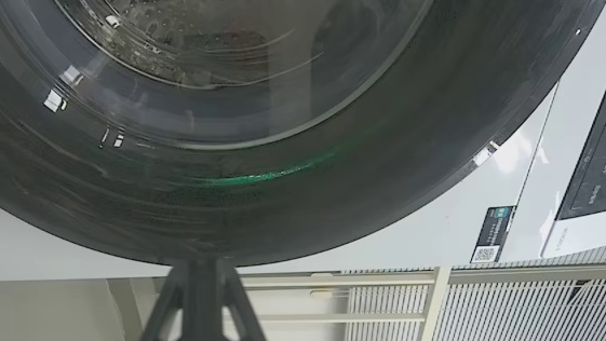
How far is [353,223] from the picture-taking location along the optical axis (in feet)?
1.361

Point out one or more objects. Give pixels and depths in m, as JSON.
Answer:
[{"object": "door", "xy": [201, 28], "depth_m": 0.405}]

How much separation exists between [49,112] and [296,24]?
0.197m

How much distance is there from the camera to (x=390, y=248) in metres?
0.452

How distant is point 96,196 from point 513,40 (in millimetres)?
302

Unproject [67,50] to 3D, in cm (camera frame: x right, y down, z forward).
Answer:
(-17.6, -9.2, 38.2)

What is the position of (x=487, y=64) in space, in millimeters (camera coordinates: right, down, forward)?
(112, -64, 359)

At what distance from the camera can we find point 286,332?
5.617ft

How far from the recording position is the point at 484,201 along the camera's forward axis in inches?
17.05

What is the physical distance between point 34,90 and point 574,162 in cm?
39.8

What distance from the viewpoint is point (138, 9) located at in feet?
1.287

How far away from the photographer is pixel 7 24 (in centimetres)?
34.7

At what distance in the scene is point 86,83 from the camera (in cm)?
39.4

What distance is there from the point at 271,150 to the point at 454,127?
0.433 ft

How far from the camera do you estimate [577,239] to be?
0.448 metres
